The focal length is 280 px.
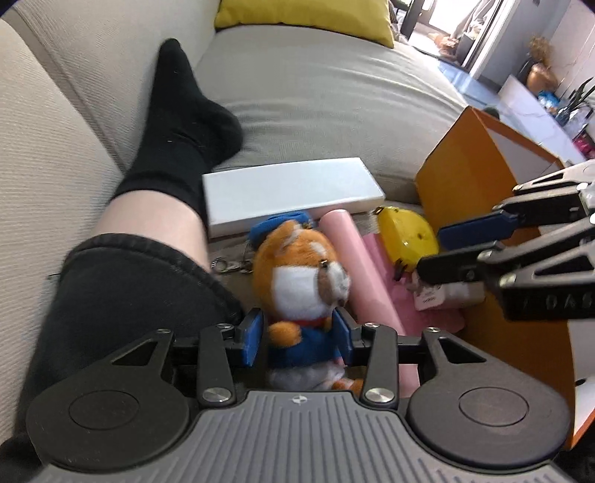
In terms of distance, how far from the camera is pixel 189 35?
1.119 ft

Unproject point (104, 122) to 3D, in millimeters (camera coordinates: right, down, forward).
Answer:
(-183, -115, 188)

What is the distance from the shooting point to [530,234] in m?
0.143

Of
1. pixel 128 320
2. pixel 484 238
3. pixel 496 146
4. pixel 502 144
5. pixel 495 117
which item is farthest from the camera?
pixel 495 117

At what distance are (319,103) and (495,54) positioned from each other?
2.492 m

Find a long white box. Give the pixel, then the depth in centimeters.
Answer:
(290, 190), 22.4 centimeters

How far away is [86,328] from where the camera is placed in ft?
0.299

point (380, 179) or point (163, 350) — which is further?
point (380, 179)

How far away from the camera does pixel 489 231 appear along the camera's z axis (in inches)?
5.60

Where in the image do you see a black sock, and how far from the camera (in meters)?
(186, 123), 0.236 meters

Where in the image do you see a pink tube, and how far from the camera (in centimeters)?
[357,260], 20.0 centimeters

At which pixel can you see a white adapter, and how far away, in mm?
(446, 297), 177 mm

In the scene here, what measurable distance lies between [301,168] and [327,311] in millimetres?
141

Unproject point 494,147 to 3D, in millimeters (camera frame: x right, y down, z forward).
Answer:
(161, -82, 177)

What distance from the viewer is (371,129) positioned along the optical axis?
1.058 feet

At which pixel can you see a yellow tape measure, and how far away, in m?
[407,234], 0.210 m

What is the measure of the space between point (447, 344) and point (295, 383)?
0.082 m

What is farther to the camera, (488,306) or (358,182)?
(358,182)

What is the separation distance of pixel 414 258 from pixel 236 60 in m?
0.419

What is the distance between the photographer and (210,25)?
17.16 inches

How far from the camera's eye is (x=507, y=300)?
8.9 cm

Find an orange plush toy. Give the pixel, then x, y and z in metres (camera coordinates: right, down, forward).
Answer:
(301, 268), at (0.000, 0.012, 0.149)

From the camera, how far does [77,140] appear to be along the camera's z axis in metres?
0.156
